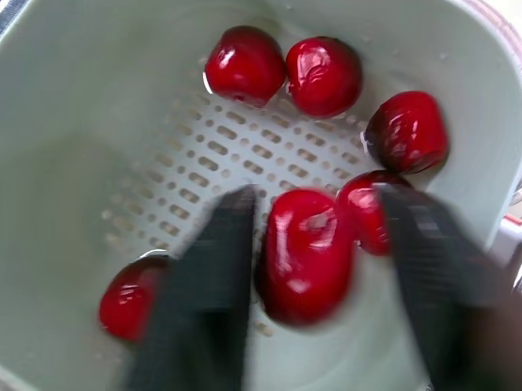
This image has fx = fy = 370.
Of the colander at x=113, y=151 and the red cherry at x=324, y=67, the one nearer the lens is the red cherry.
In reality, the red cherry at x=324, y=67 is 28 millimeters wide.
